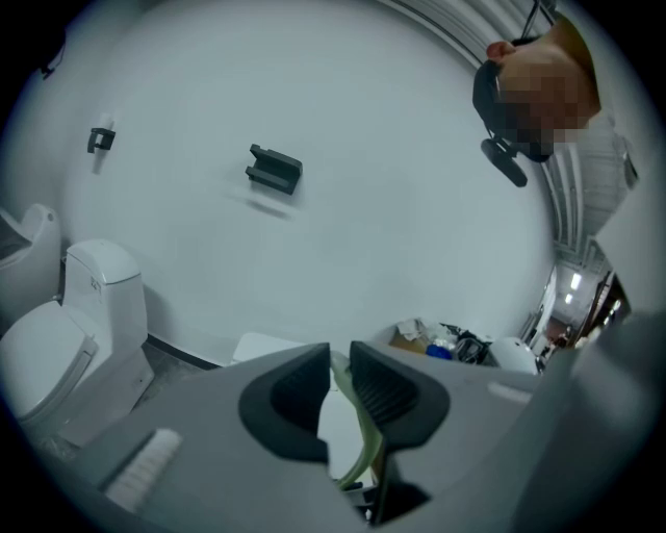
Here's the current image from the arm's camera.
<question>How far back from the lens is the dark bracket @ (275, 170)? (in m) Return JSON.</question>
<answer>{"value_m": 0.475}</answer>
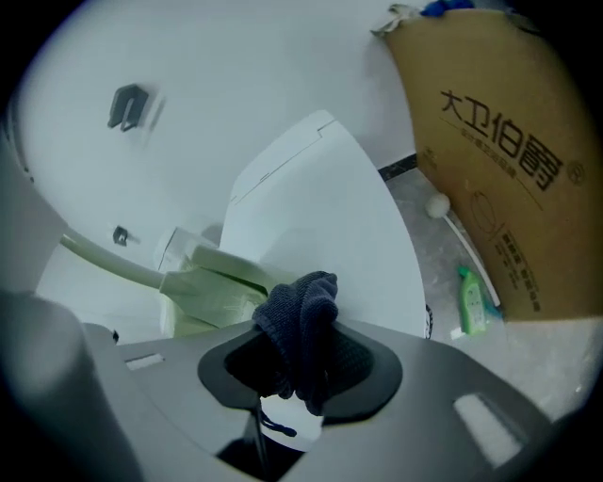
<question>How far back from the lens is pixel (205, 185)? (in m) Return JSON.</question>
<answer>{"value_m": 0.638}</answer>
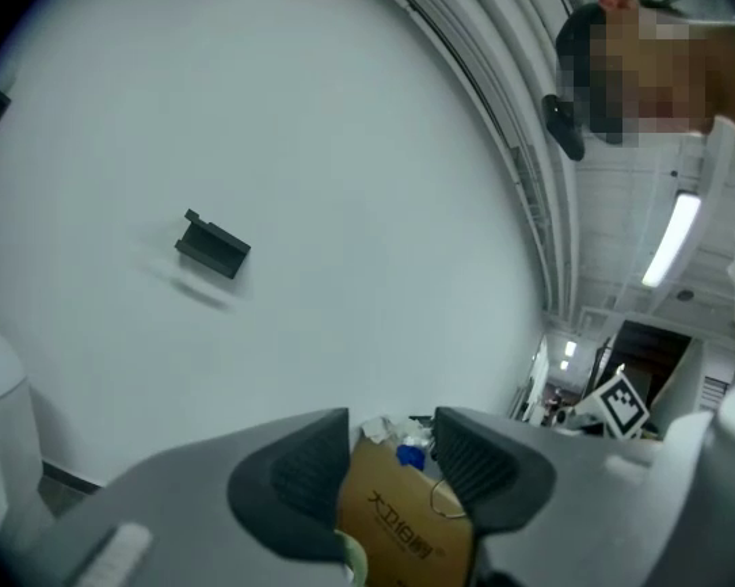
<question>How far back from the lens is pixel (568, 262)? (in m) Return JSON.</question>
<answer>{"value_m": 1.692}</answer>
